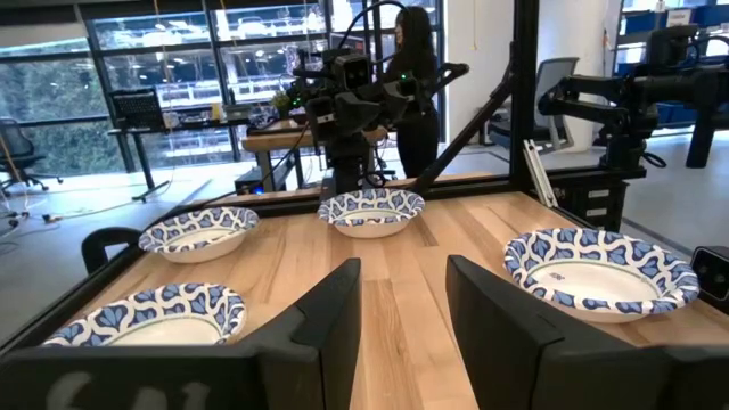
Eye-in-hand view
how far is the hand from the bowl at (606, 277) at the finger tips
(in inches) 16.9 in.
